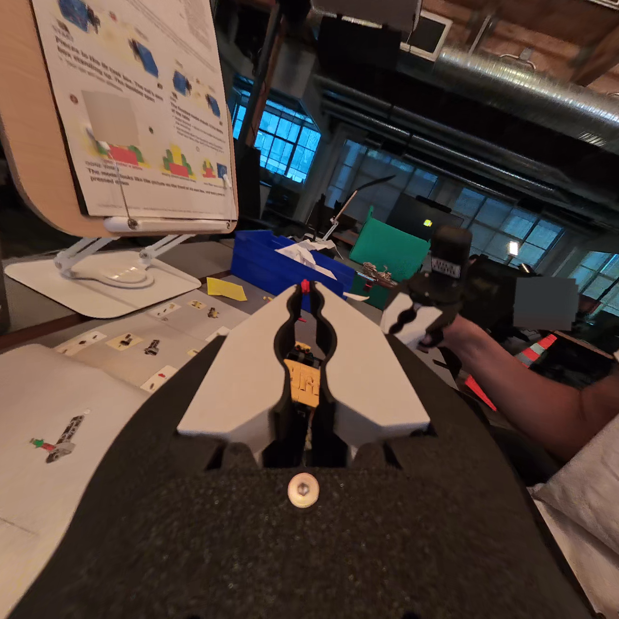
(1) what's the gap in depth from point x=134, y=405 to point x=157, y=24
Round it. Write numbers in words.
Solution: Nine centimetres
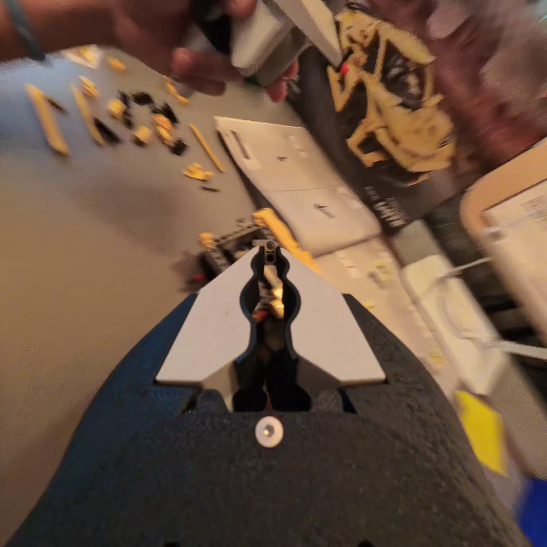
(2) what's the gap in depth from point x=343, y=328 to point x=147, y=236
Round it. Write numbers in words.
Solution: Fifteen centimetres
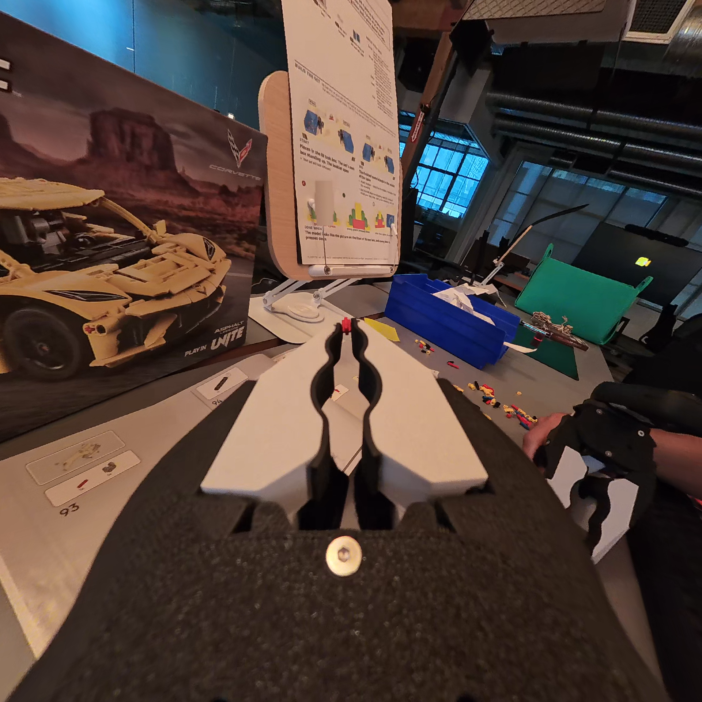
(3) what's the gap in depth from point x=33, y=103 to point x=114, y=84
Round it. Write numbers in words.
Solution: Three centimetres
